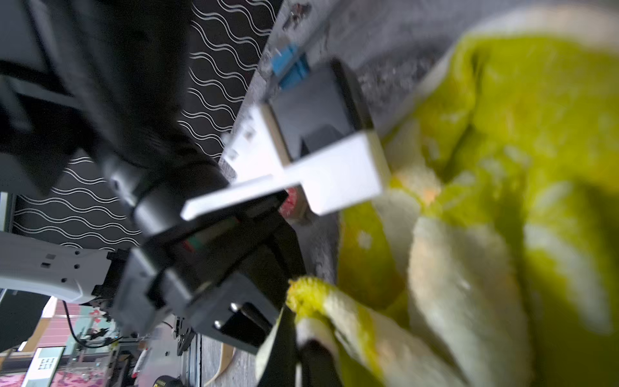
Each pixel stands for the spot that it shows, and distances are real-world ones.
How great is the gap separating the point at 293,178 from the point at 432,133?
0.198 feet

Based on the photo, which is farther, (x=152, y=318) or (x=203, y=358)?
(x=203, y=358)

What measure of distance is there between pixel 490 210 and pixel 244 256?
9.8 centimetres

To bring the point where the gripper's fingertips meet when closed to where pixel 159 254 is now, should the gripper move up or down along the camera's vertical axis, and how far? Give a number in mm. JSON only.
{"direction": "up", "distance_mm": 27}

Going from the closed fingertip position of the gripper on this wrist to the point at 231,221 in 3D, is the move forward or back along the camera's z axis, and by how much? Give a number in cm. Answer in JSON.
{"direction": "forward", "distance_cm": 1.7}

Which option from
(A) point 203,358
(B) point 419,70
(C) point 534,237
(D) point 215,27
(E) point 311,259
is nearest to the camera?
(C) point 534,237

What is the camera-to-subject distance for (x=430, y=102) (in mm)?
92

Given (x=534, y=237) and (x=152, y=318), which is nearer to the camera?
(x=534, y=237)

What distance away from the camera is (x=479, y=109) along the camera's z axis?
0.081 meters

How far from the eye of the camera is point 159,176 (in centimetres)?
12.0

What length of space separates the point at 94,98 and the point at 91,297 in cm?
34.8

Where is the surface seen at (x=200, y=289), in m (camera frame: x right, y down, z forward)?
(-0.039, 0.037, 0.085)

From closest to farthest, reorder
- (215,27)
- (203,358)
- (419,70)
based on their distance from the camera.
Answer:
1. (419,70)
2. (203,358)
3. (215,27)

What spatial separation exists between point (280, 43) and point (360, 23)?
0.238 meters

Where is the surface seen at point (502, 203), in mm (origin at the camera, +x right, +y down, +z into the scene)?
(64, 4, 68)

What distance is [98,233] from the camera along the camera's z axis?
61.0cm

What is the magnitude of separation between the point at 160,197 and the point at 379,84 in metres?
0.158

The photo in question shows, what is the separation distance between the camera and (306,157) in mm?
78

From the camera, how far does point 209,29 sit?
19.56 inches

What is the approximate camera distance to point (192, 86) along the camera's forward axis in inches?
21.17

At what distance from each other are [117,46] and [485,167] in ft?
0.462

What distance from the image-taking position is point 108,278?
329 mm

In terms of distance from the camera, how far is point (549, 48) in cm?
6.8

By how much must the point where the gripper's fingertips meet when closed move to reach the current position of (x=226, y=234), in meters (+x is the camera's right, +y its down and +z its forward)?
(-0.037, -0.030, 0.011)

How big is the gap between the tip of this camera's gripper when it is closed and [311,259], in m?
0.072

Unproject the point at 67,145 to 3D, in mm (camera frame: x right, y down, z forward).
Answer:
(-144, -25, 134)

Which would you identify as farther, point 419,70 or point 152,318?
point 419,70
